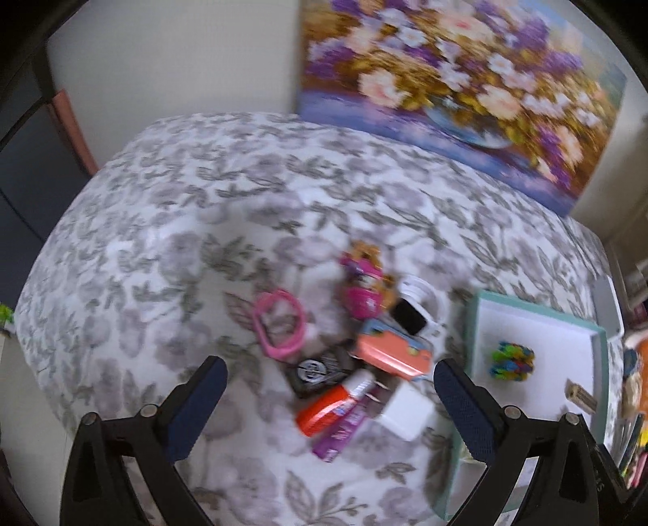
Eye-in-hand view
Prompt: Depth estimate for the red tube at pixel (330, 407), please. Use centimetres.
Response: ~17.9 centimetres

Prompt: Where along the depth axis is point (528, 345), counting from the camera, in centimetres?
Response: ~22.0 centimetres

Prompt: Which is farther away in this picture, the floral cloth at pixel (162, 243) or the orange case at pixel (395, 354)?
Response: the floral cloth

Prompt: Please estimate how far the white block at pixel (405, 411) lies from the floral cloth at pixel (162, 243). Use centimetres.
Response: ~33.7 centimetres

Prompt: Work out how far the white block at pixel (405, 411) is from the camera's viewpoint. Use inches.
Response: ~6.8 inches

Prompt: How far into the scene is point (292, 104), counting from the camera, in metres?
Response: ~0.433 metres

